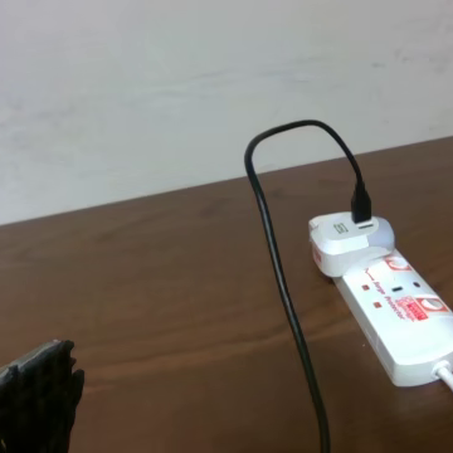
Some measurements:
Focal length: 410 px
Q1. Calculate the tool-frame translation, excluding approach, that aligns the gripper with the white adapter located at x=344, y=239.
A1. 6.5 cm to the right, then 8.2 cm down.

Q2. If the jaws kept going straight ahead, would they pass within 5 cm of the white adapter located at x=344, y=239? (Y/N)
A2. N.

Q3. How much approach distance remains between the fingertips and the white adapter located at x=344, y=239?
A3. Around 23.4 cm.

